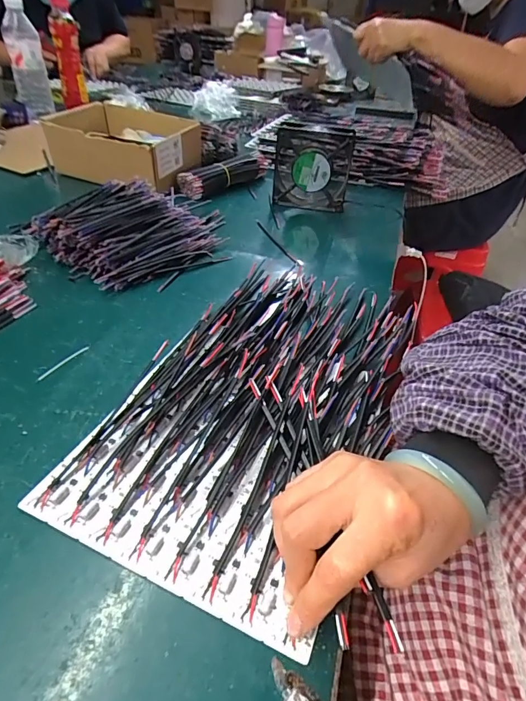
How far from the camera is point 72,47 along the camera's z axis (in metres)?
1.144

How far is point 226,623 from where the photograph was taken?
0.224m

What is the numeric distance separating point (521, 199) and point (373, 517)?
1.257 m

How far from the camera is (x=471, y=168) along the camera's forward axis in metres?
1.074

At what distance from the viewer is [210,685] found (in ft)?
0.668

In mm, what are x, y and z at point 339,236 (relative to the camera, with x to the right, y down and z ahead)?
(131, -195, 683)

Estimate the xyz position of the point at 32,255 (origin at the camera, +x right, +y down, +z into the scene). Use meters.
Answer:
(-0.294, -0.122, 0.513)

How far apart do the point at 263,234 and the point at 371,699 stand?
54.6cm

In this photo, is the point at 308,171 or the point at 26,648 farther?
the point at 308,171

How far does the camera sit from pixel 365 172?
782mm

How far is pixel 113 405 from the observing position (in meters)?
0.343

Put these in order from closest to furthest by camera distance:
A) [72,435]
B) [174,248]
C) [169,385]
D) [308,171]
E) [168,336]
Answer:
[72,435] < [169,385] < [168,336] < [174,248] < [308,171]

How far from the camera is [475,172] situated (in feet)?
3.505

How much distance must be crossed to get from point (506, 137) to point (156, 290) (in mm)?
1046

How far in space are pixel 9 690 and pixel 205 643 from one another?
3.76 inches

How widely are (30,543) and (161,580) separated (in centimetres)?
8.6

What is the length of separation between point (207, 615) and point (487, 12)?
4.319 feet

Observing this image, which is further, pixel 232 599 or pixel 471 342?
pixel 471 342

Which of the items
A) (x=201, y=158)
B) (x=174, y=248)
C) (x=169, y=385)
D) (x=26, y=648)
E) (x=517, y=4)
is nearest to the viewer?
(x=26, y=648)

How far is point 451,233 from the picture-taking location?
3.778 ft

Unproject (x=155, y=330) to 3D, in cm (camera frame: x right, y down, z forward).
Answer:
(-11.5, -2.2, 42.8)

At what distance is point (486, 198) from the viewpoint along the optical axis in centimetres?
107.6

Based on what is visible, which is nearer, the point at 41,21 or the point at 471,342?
the point at 471,342
